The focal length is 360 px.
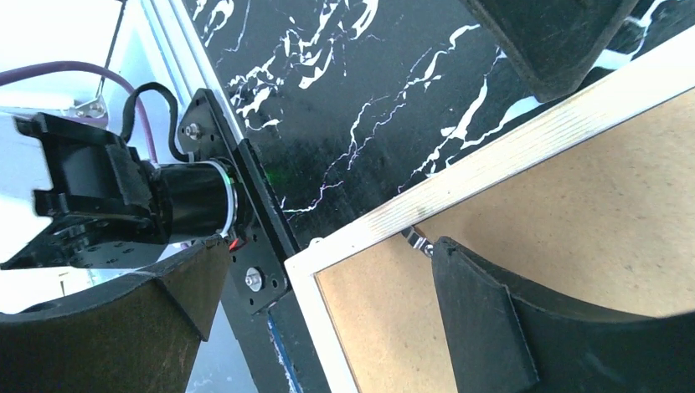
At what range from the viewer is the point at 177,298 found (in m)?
0.103

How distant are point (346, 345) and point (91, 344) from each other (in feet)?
0.575

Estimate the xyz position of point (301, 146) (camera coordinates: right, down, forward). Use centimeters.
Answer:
(-3.1, -3.4, 25.0)

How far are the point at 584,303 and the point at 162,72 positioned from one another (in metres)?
0.420

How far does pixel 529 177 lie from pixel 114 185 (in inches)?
8.77

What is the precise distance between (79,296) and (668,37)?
194 millimetres

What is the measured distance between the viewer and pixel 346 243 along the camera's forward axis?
0.204m

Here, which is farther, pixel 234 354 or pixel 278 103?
pixel 234 354

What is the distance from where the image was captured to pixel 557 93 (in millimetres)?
123

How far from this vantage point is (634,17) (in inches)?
5.10

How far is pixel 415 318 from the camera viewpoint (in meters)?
0.189

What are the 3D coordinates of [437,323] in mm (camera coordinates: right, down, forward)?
(45, 63, 180)

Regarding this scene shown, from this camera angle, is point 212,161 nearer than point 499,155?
No

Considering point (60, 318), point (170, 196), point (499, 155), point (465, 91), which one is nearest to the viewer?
point (60, 318)

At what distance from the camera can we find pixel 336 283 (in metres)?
0.225

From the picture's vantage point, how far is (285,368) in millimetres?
286

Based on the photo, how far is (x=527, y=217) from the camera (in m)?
0.148

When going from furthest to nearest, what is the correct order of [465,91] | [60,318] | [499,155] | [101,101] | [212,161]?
[101,101] → [212,161] → [465,91] → [499,155] → [60,318]

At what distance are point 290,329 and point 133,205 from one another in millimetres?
147

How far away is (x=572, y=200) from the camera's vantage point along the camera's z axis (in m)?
0.137

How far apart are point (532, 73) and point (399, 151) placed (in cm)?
8.8

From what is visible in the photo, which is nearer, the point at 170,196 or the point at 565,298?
the point at 565,298

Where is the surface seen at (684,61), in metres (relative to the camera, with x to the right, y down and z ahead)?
(0.103, -0.041, 0.111)
